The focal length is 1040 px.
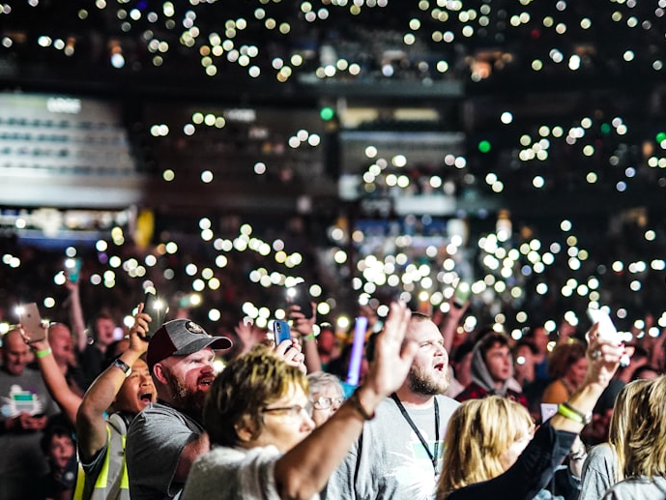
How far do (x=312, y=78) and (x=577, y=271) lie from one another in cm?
1227

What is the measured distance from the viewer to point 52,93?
110 ft

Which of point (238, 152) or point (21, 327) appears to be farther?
point (238, 152)

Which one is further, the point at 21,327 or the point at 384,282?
the point at 384,282

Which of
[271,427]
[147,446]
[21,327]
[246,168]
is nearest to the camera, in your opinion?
[271,427]

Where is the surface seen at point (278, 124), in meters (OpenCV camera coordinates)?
(-1.86, -4.32, 35.80)

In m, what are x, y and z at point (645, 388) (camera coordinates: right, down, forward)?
(1.14, 0.50, 3.75)

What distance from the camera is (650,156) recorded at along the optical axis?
30169mm

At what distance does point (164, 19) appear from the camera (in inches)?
1390

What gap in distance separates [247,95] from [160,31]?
3.49 m

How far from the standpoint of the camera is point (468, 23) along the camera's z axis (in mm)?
37024

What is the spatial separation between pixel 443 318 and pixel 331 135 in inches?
996

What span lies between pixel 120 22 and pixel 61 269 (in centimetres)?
1556

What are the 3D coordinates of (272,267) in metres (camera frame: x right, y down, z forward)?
(-1.42, 0.41, 24.31)

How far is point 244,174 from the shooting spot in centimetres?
3231

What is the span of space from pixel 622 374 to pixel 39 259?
58.1 ft

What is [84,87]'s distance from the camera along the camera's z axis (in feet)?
109

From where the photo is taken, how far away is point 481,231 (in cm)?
3430

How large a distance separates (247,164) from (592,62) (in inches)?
452

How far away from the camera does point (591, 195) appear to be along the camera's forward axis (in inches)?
1198

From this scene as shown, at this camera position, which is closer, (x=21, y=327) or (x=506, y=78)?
(x=21, y=327)

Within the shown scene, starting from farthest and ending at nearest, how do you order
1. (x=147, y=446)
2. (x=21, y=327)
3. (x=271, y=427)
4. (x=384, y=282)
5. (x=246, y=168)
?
(x=246, y=168) > (x=384, y=282) > (x=21, y=327) > (x=147, y=446) > (x=271, y=427)

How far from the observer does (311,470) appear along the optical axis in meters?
2.47
